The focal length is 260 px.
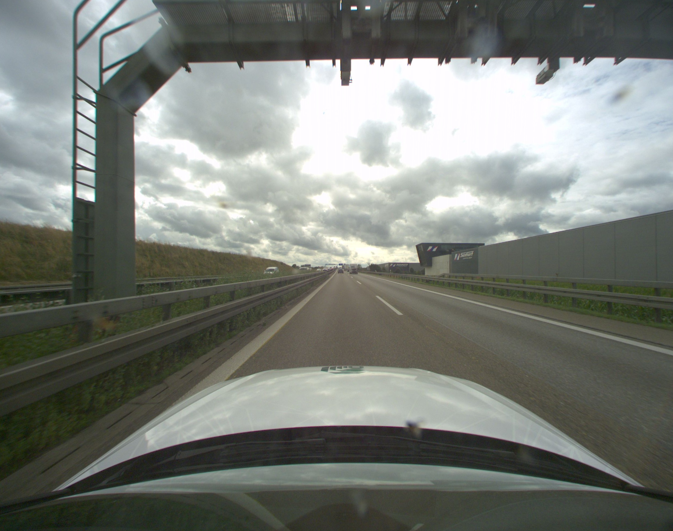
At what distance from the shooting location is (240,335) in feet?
20.1

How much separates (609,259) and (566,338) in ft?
250

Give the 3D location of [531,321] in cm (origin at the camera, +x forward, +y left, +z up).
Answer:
(729, -549, -154)

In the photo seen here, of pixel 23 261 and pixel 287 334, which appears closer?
pixel 287 334

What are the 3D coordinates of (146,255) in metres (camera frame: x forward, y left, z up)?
(35.80, 25.76, 1.27)

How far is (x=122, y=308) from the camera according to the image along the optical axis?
3326mm

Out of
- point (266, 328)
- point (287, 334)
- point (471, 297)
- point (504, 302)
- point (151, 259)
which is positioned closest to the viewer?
point (287, 334)

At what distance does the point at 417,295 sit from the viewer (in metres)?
14.5

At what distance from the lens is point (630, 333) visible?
5.87 meters

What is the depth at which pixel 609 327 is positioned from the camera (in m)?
6.46

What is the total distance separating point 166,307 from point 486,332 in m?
6.57

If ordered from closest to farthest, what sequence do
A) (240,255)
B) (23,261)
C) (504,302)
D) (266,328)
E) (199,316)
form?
(199,316) < (266,328) < (504,302) < (23,261) < (240,255)

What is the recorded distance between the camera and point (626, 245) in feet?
176

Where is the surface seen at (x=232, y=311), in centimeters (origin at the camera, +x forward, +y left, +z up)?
(611, 241, -106)

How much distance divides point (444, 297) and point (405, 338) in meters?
8.61

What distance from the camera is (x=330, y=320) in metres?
7.66

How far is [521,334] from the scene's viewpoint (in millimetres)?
5840

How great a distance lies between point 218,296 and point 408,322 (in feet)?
16.5

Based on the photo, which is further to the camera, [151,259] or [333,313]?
[151,259]

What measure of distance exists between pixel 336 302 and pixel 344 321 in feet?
14.4

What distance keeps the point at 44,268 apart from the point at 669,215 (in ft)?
287

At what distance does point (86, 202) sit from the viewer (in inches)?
175

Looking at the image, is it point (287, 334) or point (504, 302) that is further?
point (504, 302)
